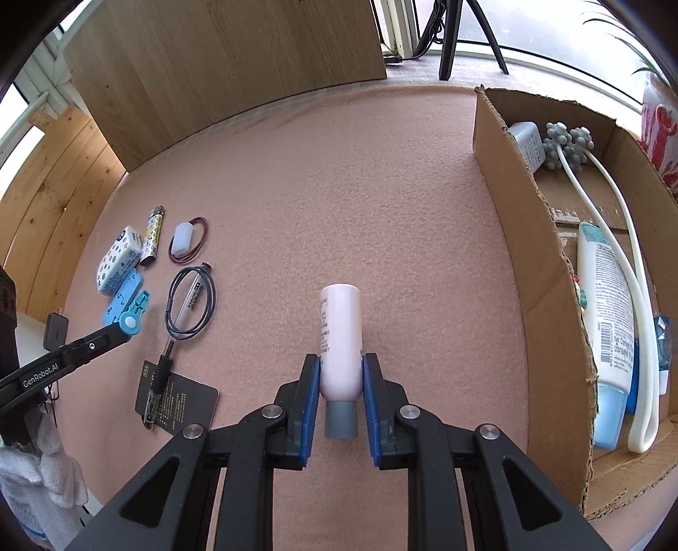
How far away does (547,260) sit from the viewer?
8.9cm

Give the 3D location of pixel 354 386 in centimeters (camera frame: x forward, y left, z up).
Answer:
(10.6, -0.6, -3.9)

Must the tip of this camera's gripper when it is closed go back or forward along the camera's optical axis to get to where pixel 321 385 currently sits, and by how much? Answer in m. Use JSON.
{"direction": "back", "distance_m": 0.022}

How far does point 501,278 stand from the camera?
14.0 cm

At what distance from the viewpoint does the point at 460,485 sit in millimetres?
102

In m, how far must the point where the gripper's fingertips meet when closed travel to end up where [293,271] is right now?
0.078

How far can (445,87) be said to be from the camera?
226 millimetres

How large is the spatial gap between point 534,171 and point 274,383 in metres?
0.253

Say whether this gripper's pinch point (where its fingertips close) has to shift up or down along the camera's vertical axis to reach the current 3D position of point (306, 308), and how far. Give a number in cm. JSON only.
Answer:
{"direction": "up", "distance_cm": 2.7}

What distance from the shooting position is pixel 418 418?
73 mm

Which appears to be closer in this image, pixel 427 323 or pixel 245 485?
pixel 245 485

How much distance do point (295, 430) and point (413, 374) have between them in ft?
0.271

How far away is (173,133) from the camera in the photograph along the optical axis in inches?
13.23

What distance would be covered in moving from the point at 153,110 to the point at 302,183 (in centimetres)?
38.8

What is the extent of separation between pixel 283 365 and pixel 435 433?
0.108m

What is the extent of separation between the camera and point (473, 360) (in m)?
0.128

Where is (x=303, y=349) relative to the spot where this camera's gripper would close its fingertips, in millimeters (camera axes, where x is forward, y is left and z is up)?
(25, 23, 3)

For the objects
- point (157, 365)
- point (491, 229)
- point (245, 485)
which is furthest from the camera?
point (157, 365)

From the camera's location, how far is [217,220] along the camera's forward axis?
0.723 feet

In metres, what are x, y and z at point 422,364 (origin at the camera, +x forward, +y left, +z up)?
(0.134, -0.045, -0.038)

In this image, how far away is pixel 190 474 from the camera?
1.80 inches

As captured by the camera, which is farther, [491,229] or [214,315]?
[214,315]

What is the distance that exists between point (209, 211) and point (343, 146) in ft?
0.475

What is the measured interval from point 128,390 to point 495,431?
281 mm

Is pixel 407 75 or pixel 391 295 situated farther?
pixel 407 75

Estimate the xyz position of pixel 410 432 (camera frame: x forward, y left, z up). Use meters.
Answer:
(0.070, -0.022, -0.043)

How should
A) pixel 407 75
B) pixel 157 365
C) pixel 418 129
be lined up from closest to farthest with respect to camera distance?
pixel 157 365 < pixel 418 129 < pixel 407 75
